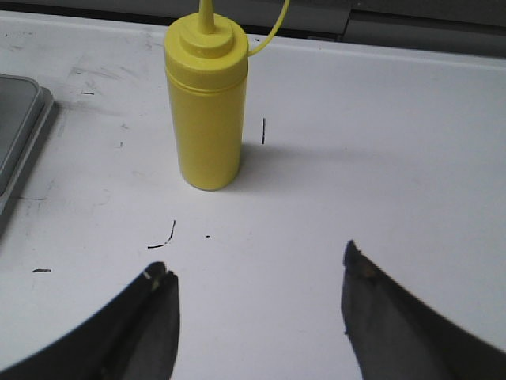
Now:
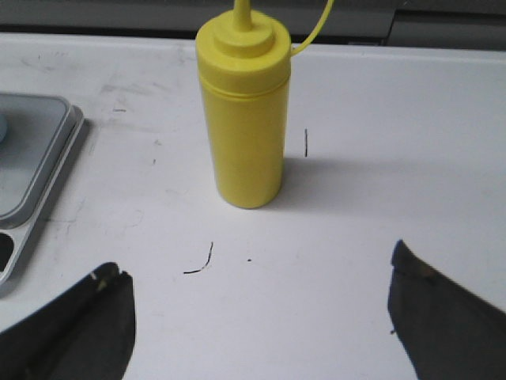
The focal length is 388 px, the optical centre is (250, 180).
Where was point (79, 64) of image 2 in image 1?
[47, 45]
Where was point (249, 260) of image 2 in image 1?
[207, 236]
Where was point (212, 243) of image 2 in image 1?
[174, 221]
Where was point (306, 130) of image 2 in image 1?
[264, 119]
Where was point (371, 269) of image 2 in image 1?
[316, 245]
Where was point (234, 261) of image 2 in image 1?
[195, 237]
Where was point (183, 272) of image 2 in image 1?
[147, 247]
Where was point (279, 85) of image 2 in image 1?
[237, 83]
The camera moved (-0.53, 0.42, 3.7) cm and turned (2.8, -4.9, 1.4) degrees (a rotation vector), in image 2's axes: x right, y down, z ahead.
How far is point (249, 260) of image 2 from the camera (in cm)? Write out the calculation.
Same point in image 1: (207, 236)
Lens distortion: small
With the camera's turn undone = (207, 236) rotated by (-2.8, 4.9, -1.4) degrees = (242, 256)
Disparity in x = 242 - 249 = -7 px, too small to triangulate
Depth: about 33.5 cm
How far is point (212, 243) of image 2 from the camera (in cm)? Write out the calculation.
Same point in image 1: (174, 221)
Lens distortion: small
With the camera's turn undone = (174, 221) rotated by (-2.8, 4.9, -1.4) degrees = (209, 241)
Disparity in x = 209 - 212 = -3 px, too small to triangulate
Depth: about 34.4 cm
